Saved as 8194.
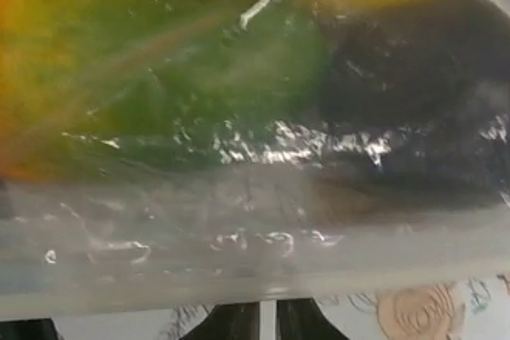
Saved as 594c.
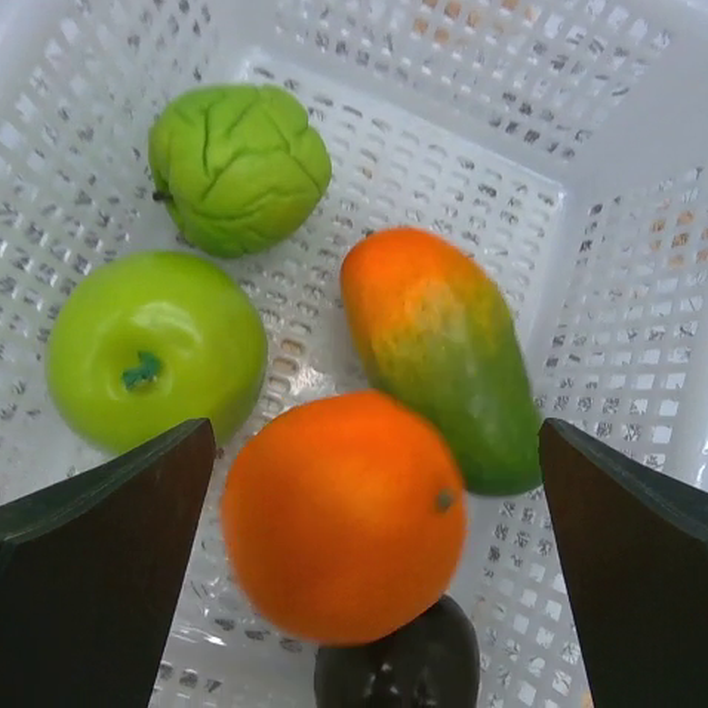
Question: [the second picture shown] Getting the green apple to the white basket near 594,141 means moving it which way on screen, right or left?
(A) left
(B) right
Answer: (B) right

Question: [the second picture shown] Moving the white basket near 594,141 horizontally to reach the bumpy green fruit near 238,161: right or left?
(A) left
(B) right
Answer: (A) left

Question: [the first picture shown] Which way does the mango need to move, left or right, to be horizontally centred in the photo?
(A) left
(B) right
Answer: (B) right

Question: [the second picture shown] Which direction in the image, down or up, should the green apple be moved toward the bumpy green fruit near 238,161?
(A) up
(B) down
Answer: (A) up

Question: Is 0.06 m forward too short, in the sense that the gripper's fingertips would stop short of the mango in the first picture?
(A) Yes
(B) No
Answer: (B) No

